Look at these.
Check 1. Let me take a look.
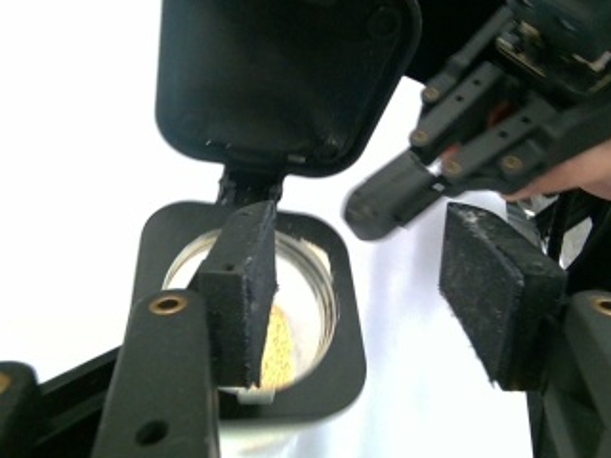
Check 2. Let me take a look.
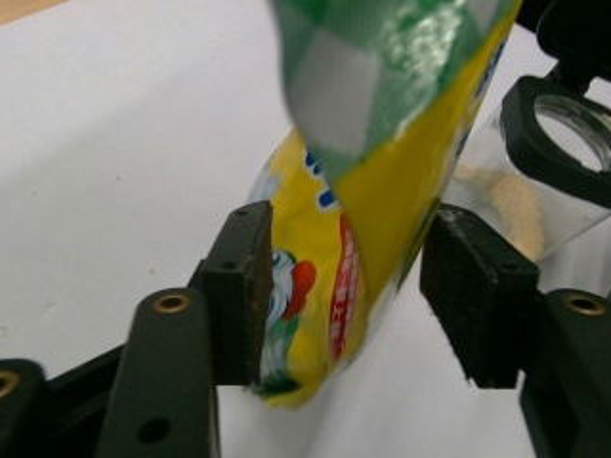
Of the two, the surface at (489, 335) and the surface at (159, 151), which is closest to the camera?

The surface at (489, 335) is nearer.

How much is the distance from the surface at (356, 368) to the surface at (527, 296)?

It comes to 141 millimeters.

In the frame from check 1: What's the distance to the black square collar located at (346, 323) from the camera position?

About 140 millimeters from the camera.

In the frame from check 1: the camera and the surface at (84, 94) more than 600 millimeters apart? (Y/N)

N

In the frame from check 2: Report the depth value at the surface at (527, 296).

About 74 millimeters.

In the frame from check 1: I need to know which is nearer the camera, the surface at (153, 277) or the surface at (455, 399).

The surface at (153, 277) is nearer.

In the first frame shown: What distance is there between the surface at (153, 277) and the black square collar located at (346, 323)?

Estimated: 64 millimeters.

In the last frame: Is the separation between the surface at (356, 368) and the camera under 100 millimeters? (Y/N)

N

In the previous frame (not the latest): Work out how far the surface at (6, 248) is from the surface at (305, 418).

The distance is about 167 millimeters.

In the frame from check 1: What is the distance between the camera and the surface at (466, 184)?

Maybe 166 millimeters.

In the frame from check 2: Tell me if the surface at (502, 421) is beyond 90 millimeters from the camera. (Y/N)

Y

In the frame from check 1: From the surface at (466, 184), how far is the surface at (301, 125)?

Approximately 73 millimeters.

